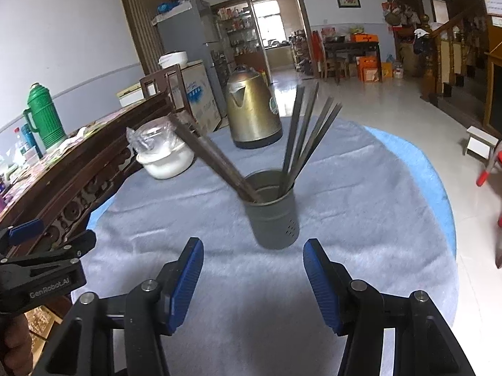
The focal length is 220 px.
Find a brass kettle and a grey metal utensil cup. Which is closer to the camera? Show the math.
Brass kettle: pixel (252, 107), depth: about 57.6 cm
Grey metal utensil cup: pixel (274, 222), depth: about 29.8 cm
Comparison: 29.8 < 57.6
Answer: grey metal utensil cup
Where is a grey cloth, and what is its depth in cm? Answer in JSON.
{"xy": [254, 335], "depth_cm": 22.8}
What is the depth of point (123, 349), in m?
0.22
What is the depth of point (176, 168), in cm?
60.3
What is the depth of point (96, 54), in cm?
147.0
